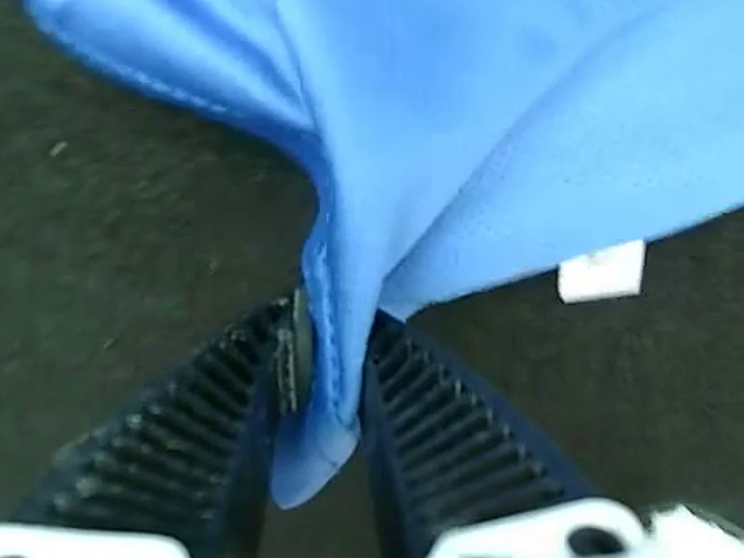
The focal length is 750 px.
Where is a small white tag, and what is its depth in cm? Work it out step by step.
Location: (599, 271)
Opposite edges: (558, 279), (643, 267)
Apparent size = sqrt((643 - 558)**2 + (279 - 267)**2) = 86 px
Physical size ~ 1.9 cm
Distance = focal length * physical size / apparent size = 750 * 1.9 / 86 = 16.6 cm
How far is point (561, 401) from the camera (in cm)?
18.8
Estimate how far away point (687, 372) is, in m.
0.184
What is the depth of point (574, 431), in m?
0.193
